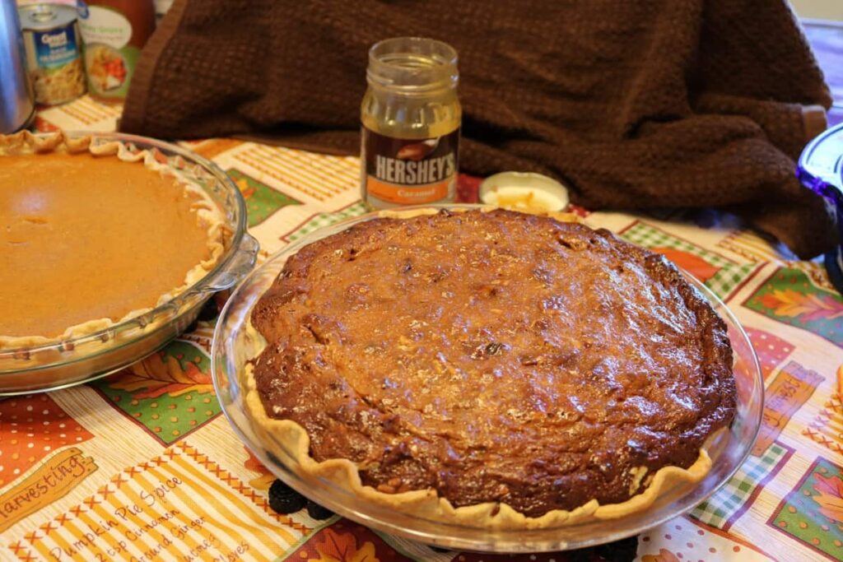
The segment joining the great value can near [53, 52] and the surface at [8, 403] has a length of 48 centimeters.
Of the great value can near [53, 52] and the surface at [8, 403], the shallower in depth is the surface at [8, 403].
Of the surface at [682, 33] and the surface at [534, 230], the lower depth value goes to the surface at [534, 230].
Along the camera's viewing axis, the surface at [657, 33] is 114 centimeters out.
